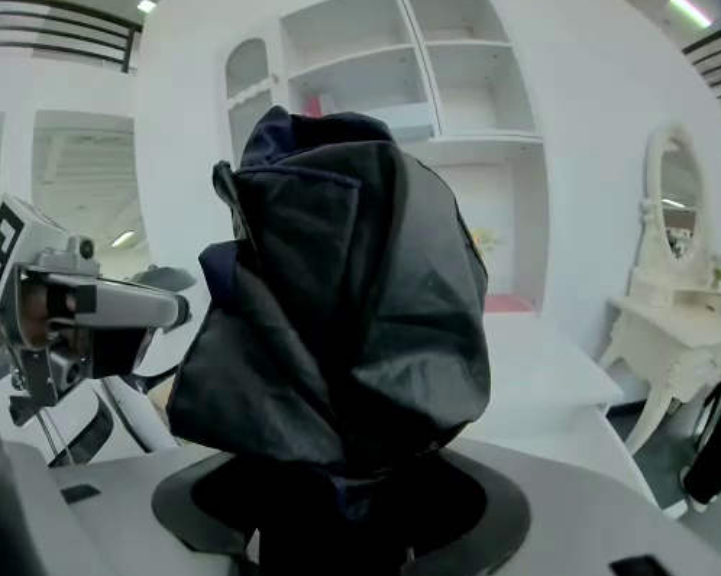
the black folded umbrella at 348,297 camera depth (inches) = 2.8
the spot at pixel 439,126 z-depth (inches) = 20.2
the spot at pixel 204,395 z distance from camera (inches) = 2.2
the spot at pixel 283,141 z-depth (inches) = 3.0
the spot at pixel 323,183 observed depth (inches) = 2.7
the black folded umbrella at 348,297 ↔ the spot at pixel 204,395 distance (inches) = 2.3
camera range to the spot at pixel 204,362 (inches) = 2.3
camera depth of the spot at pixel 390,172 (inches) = 2.8
